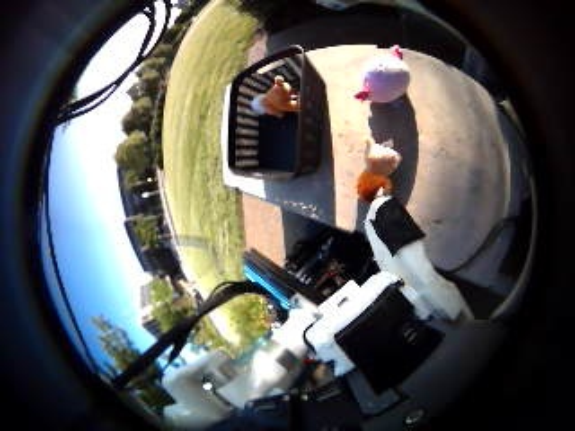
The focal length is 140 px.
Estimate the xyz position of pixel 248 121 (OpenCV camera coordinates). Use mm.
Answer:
(-141, -341, 441)

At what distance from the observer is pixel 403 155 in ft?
0.809

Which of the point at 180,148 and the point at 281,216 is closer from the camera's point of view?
the point at 281,216

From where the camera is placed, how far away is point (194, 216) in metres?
3.516

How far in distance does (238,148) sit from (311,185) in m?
0.297

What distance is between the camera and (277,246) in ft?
4.887

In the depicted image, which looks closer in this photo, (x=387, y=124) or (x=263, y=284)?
(x=387, y=124)

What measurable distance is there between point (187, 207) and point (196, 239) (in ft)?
8.808

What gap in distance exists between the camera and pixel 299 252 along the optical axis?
43.4cm

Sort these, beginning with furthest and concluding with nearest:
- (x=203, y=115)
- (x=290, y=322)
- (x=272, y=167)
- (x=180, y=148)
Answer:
(x=180, y=148), (x=203, y=115), (x=272, y=167), (x=290, y=322)

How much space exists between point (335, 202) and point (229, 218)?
1.929 meters

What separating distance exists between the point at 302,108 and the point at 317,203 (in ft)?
0.944

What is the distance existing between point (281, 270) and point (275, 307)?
0.161m

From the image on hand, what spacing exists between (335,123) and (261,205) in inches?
47.86

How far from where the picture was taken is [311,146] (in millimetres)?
319

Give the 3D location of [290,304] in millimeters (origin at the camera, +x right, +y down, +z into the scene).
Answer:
(11, 293, 380)

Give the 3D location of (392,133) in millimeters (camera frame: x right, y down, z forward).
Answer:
(257, -190, 246)

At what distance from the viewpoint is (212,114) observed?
160.6cm

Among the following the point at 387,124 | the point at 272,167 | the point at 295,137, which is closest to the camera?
the point at 387,124

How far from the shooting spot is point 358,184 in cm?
29.8

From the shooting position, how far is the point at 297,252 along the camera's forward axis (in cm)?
43.2

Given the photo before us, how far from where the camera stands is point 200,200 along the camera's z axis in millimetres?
2832
